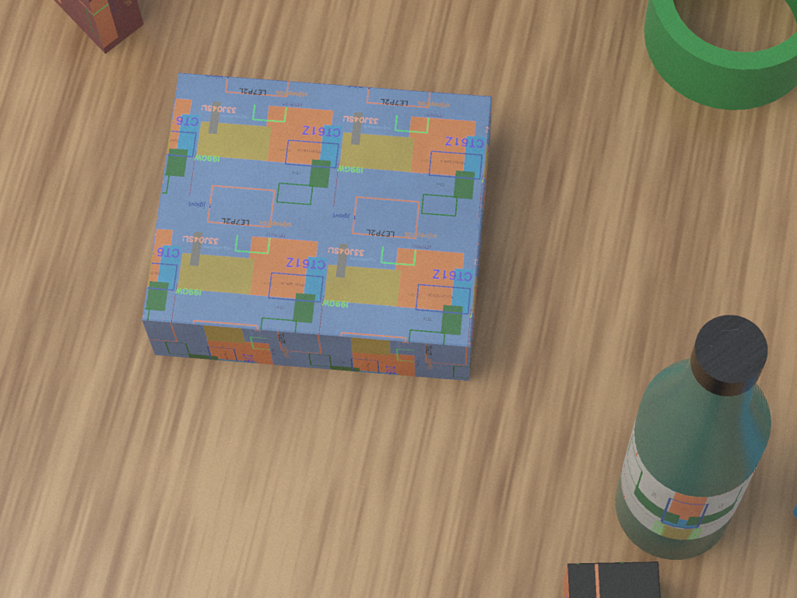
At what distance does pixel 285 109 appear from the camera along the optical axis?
3.620ft

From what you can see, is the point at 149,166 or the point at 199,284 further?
the point at 149,166

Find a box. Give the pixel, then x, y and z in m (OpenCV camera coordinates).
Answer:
(320, 226), at (-0.040, -0.037, 1.078)

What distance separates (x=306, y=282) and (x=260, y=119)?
96 millimetres

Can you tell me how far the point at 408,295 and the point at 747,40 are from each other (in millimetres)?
263

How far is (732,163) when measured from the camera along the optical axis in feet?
3.76

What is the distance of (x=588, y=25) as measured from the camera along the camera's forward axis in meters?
1.18

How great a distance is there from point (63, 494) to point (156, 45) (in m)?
0.27

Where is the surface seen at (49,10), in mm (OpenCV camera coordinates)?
(-199, -164, 1189)

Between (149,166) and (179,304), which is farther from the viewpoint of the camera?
(149,166)

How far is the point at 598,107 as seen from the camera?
1.16 meters

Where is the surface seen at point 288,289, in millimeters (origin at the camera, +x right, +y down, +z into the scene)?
(-56, -5, 1066)

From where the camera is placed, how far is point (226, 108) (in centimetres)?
110.4

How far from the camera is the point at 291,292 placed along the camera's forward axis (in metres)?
1.06

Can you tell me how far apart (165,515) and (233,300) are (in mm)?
117

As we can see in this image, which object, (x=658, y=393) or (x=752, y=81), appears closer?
(x=658, y=393)

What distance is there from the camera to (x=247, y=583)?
3.494 feet

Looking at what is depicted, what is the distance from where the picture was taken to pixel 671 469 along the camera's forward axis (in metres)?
0.94
